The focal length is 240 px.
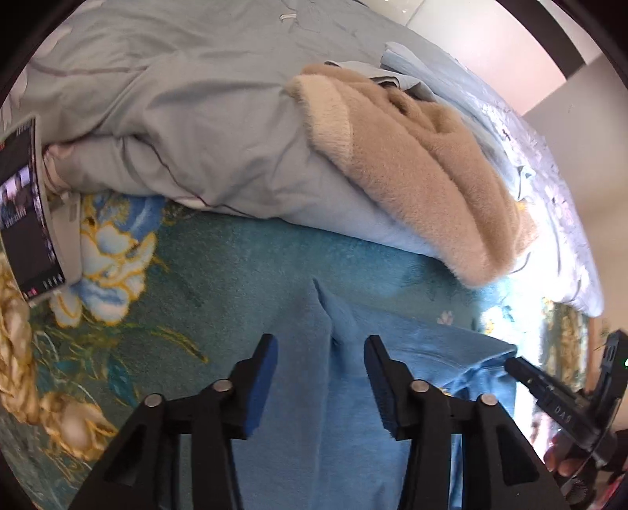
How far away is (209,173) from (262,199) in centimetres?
5.4

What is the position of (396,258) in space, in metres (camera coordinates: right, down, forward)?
(0.092, -0.019, 0.267)

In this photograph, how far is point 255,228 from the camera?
0.226 meters

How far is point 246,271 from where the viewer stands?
0.216 meters

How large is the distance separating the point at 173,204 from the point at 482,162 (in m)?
0.329

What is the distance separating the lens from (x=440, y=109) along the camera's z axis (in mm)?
228

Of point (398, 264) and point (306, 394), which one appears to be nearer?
point (306, 394)

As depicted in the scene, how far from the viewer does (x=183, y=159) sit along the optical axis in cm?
16.1

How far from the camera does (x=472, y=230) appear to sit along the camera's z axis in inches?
8.20

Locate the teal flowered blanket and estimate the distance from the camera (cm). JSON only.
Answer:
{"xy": [236, 267], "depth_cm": 21.4}

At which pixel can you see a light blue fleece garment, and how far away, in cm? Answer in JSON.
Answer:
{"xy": [353, 392], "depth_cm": 21.8}

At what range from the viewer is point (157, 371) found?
171 millimetres

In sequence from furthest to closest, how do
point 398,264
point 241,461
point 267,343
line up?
point 398,264 → point 241,461 → point 267,343

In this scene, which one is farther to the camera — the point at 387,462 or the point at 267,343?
the point at 387,462

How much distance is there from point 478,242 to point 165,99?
0.324 meters

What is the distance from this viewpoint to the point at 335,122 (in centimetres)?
16.7

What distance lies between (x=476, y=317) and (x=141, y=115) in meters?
0.449

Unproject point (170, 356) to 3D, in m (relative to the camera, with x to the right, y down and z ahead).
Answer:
(-0.131, 0.072, 0.178)

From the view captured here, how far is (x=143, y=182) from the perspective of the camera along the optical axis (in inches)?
6.79

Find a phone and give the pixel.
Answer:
(28, 212)
